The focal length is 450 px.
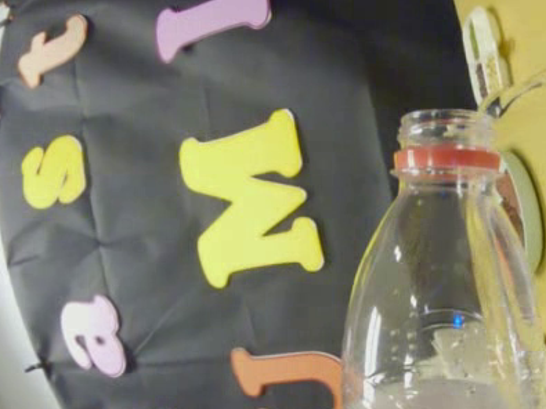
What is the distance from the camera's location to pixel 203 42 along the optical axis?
39.17 inches

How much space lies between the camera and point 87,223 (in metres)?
1.14

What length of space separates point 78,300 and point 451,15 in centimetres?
120.2

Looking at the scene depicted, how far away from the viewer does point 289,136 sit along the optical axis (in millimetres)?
911

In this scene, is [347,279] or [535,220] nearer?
[535,220]

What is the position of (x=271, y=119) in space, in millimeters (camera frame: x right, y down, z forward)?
(-11, -199, 927)

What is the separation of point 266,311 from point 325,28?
27.02 inches

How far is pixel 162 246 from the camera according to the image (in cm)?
103.9

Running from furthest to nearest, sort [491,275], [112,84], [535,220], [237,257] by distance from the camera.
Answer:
1. [112,84]
2. [237,257]
3. [535,220]
4. [491,275]

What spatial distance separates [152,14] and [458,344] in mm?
1200

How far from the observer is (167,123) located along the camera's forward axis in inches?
40.49

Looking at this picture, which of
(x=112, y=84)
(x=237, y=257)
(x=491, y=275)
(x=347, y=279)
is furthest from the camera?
(x=112, y=84)

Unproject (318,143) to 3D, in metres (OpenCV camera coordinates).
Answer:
(0.084, -0.138, 0.887)

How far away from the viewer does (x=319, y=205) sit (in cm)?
88.5

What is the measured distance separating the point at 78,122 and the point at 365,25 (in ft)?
2.58

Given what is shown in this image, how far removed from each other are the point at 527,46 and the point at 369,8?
19.63 inches

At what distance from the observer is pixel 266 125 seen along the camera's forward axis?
931 mm

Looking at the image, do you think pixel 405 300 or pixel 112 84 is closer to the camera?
pixel 405 300

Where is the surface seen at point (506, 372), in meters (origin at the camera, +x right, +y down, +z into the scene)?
(0.054, 0.046, 0.091)

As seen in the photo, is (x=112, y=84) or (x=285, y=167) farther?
(x=112, y=84)

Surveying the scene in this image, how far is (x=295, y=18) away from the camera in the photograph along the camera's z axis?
913mm

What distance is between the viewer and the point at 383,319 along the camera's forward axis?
0.344ft

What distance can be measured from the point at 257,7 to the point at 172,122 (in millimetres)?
345
